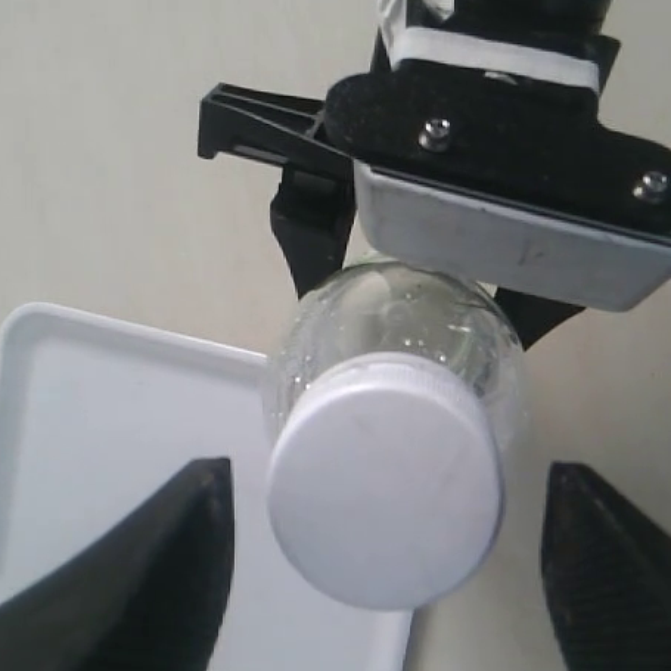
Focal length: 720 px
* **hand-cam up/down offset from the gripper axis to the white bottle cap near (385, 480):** Up: 6 mm.
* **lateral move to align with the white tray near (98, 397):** Left: 161 mm.
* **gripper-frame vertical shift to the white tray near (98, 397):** Down: 108 mm.
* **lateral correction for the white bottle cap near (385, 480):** Left: 2 mm.
